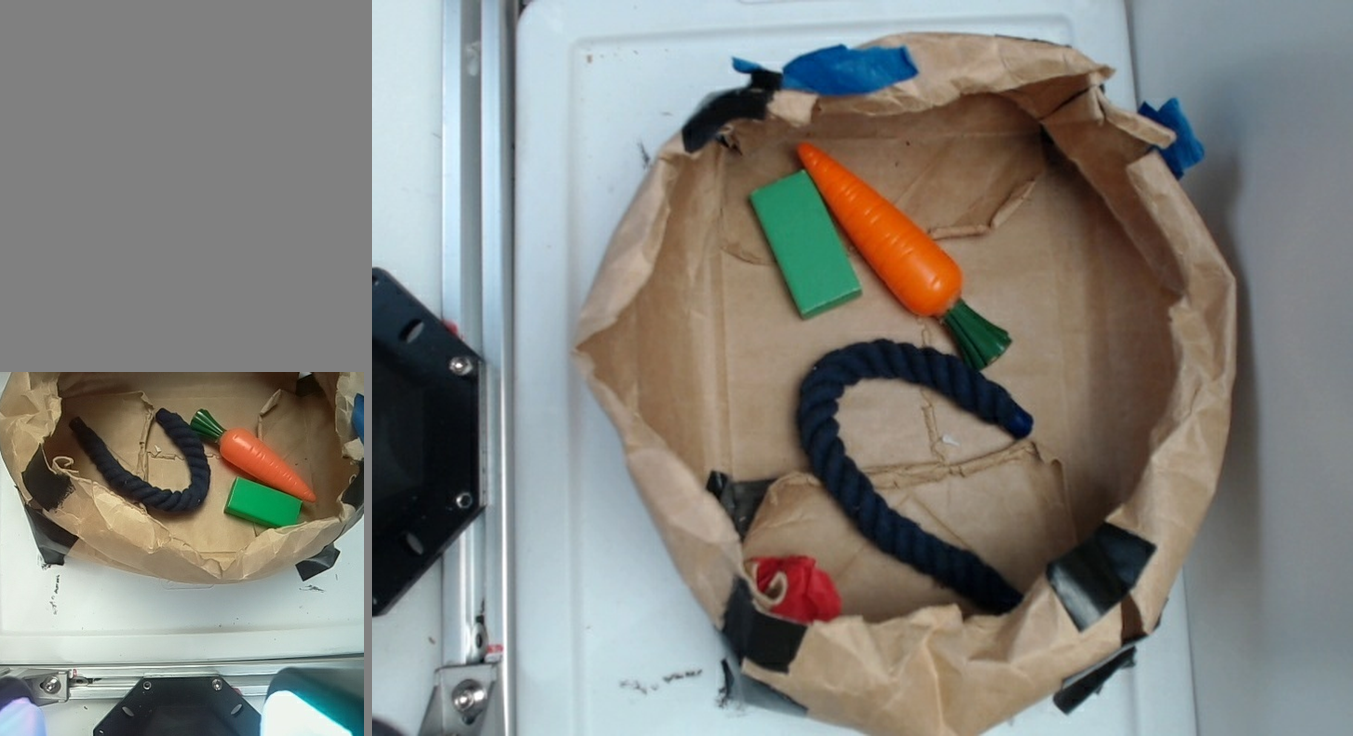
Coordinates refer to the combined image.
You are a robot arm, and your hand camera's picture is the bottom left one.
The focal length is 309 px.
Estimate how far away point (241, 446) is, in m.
0.26
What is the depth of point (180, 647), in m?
0.28
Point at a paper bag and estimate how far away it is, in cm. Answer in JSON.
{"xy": [164, 552], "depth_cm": 15.9}
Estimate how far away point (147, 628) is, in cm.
27.7
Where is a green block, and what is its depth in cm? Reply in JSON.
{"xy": [262, 502], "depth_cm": 26.1}
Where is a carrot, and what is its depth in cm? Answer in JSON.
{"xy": [263, 463], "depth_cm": 25.6}
